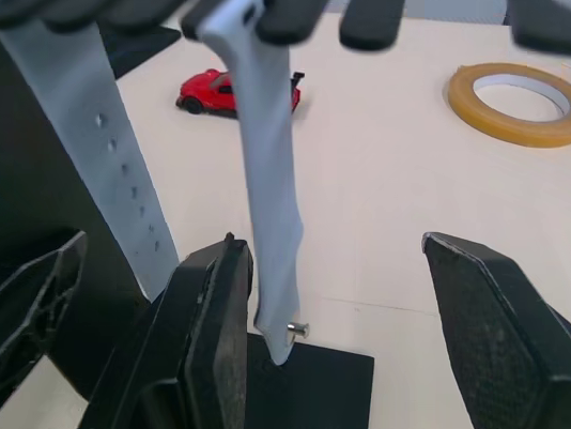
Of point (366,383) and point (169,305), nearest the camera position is point (169,305).
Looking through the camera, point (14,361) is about 7.5 cm away.
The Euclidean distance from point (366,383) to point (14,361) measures 15.5 cm.
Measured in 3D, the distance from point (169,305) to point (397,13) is 5.6 cm.
